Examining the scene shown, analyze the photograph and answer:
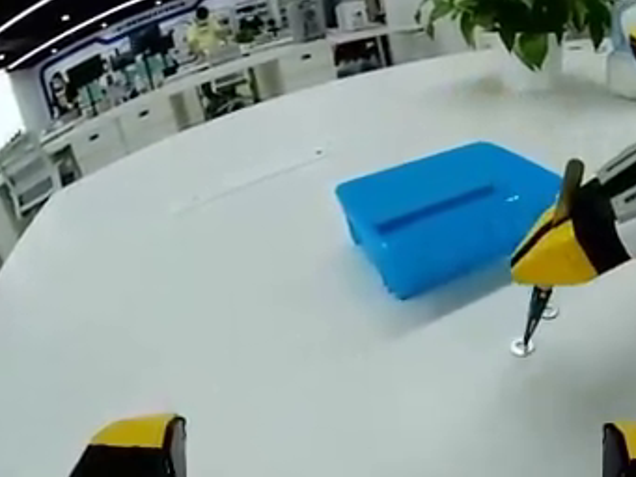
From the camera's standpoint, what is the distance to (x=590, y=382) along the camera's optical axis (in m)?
0.181

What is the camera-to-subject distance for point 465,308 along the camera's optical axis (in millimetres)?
266

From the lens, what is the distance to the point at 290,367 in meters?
0.265

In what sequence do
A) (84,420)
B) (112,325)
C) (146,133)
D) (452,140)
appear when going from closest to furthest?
1. (84,420)
2. (112,325)
3. (452,140)
4. (146,133)

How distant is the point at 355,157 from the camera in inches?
21.60

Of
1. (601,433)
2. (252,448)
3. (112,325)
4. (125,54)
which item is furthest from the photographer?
(125,54)

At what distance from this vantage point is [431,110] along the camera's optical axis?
25.74 inches

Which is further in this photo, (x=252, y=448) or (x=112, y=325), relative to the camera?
(x=112, y=325)

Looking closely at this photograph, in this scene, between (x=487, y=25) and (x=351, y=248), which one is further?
(x=487, y=25)

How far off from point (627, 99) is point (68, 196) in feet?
4.134

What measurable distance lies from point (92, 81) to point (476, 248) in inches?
200.84

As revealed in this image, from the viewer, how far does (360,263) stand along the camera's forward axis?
342 millimetres

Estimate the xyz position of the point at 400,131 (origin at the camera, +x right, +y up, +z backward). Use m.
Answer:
(0.127, 0.171, -0.599)

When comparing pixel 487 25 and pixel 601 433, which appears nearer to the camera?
pixel 601 433

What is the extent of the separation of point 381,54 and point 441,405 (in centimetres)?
381.9

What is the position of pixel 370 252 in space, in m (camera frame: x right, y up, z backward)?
(0.040, -0.011, -0.299)

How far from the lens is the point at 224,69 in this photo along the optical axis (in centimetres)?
264.7

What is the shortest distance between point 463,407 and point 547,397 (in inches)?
1.99

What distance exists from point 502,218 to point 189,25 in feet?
16.702

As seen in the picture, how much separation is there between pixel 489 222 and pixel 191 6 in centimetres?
516.0

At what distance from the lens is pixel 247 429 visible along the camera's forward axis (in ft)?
0.757

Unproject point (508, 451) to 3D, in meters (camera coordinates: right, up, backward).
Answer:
(0.095, -0.116, -0.169)

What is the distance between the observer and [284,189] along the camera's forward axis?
0.515 meters
